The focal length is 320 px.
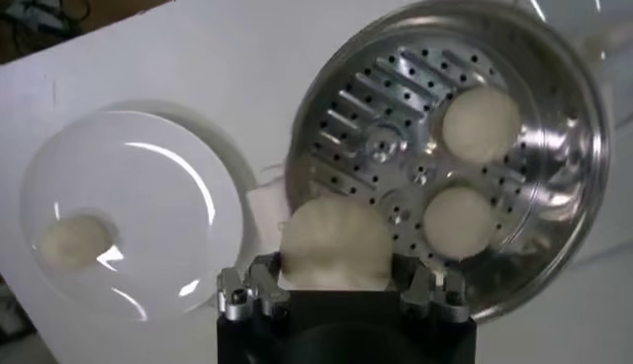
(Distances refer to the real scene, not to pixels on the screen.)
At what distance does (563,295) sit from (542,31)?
50.0cm

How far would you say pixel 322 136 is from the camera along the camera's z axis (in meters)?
0.343

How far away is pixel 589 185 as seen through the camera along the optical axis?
0.304 meters

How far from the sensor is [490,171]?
362 mm

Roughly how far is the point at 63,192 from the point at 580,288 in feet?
2.817

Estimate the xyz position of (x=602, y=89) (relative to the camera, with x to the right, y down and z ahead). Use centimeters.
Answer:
(44.3, -14.7, 50.3)

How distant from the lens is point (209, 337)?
54.0 centimetres

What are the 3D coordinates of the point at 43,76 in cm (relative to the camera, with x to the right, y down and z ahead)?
(-38.7, -14.9, 44.9)

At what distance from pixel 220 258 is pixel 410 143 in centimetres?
33.0

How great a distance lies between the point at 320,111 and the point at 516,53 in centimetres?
20.4

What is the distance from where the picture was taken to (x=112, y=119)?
0.443 meters

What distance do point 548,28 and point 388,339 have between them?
0.290 m

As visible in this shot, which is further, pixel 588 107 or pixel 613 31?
pixel 613 31

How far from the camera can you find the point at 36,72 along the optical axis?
447 mm

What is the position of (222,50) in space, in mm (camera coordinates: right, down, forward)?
(-139, -188, 457)

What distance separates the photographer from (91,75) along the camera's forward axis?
45.3cm

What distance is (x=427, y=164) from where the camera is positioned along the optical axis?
0.357 meters

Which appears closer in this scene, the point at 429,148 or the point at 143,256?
the point at 429,148

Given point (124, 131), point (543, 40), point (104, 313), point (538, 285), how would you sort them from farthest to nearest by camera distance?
1. point (104, 313)
2. point (124, 131)
3. point (538, 285)
4. point (543, 40)

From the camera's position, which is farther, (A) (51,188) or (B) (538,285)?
(A) (51,188)

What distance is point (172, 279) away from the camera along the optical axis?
1.659 ft

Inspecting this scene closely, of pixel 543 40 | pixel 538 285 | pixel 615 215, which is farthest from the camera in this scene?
pixel 615 215

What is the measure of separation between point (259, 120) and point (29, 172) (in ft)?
1.098
